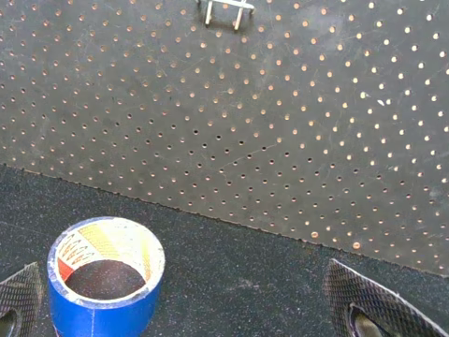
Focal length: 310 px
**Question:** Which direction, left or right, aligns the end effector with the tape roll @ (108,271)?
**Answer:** left

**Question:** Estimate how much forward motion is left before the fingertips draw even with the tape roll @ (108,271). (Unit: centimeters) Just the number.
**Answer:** 13.1

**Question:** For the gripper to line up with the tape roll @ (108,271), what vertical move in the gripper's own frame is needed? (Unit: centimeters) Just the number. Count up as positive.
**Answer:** -14.2

